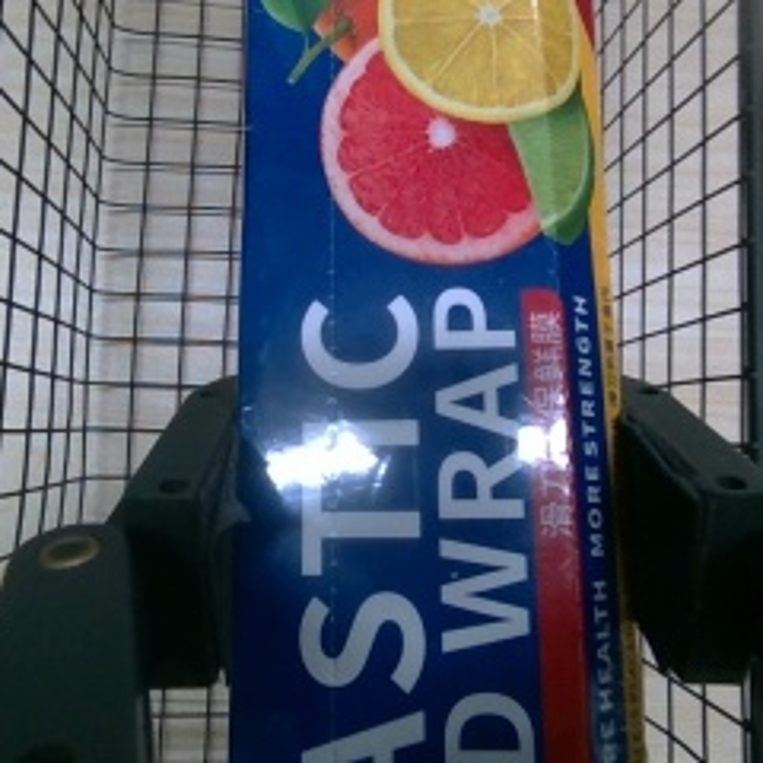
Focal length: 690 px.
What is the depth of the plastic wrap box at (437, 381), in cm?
8.3
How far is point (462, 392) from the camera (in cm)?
8.1
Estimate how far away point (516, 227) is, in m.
0.085
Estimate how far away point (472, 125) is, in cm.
8.7
